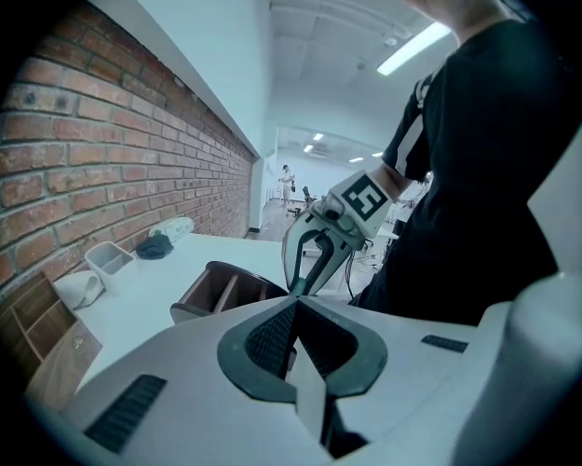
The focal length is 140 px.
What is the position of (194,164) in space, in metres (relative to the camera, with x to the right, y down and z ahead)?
(-0.557, -0.390, 0.667)

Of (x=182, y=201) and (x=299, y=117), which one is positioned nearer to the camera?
(x=182, y=201)

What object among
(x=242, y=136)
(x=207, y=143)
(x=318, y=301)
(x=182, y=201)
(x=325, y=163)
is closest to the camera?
(x=318, y=301)

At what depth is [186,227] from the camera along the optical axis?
52.6 centimetres

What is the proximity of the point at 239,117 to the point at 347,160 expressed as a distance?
4.149 m

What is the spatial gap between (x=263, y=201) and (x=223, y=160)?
160.1cm

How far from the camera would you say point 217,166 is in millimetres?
978

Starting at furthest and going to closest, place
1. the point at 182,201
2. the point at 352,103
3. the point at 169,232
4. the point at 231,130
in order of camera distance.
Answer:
1. the point at 352,103
2. the point at 231,130
3. the point at 182,201
4. the point at 169,232

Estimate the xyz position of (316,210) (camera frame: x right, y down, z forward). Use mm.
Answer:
(35, -32, 191)

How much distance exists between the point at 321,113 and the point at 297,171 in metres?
2.140

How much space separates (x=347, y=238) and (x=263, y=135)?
2626 mm

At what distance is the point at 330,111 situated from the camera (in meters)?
2.082

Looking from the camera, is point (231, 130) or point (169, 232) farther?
point (231, 130)

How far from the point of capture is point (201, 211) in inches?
33.34

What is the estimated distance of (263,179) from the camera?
2.471 metres

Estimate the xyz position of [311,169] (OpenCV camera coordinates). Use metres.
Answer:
(0.640, -2.012, 4.153)

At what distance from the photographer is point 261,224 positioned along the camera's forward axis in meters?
2.910

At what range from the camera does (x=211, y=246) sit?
19.39 inches

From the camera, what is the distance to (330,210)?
18.0 centimetres

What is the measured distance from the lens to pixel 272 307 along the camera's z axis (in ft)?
0.305

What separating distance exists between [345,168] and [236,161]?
150.26 inches

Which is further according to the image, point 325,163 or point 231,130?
point 325,163

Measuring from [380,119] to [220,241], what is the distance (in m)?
3.593
